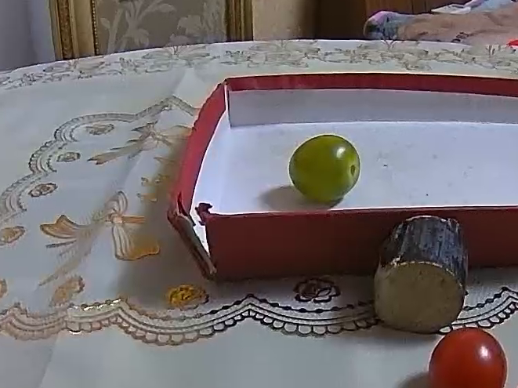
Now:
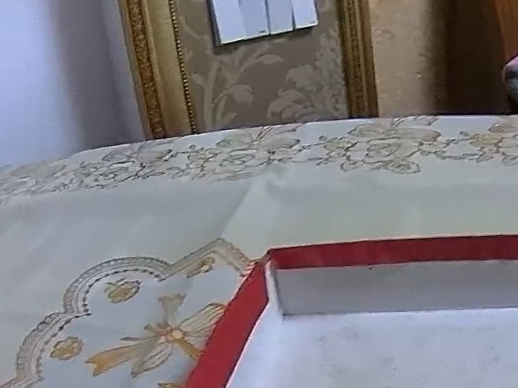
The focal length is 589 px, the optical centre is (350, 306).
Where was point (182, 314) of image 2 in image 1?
[158, 128]
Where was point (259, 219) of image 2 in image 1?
[194, 90]
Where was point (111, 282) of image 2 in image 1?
[89, 126]
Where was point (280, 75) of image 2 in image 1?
[173, 22]
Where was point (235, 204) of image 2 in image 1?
[173, 85]
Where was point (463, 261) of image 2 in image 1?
[351, 89]
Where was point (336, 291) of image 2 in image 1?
[268, 108]
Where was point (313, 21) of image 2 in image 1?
out of view
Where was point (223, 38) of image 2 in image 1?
out of view
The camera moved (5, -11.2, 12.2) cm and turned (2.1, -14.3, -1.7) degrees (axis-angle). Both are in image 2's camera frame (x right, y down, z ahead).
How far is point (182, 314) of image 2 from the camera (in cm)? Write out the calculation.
Match in image 1: (158, 128)
Lens distortion: too large to triangulate
Estimated depth ≈ 27.5 cm
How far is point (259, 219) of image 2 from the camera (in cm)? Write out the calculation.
Match in image 1: (194, 90)
Lens distortion: too large to triangulate
Estimated depth ≈ 35.9 cm
